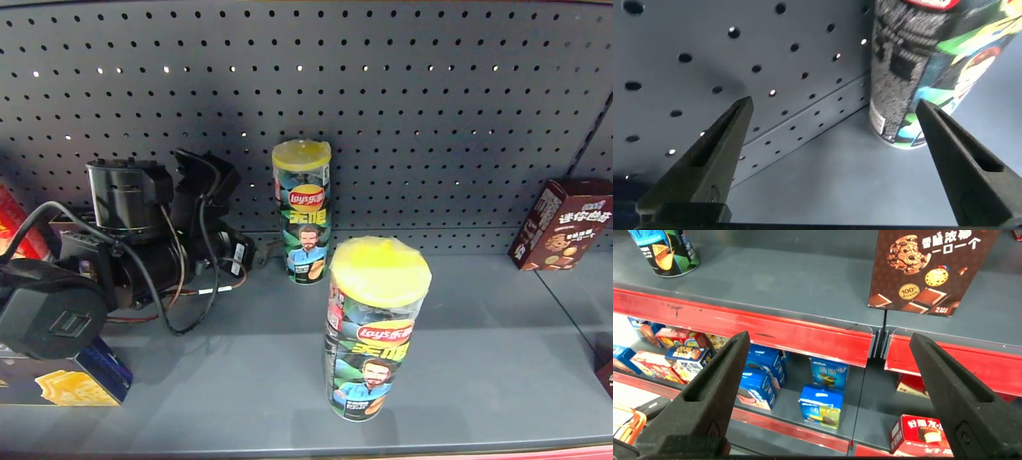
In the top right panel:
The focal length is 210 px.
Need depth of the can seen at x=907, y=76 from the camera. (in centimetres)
12.6 cm
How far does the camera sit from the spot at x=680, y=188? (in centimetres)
6.9 cm
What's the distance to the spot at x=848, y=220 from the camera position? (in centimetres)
17.5 cm
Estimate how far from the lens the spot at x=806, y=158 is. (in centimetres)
20.7 cm
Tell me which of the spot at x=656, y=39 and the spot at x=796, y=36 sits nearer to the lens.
The spot at x=656, y=39
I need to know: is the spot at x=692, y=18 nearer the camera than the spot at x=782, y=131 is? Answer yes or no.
Yes
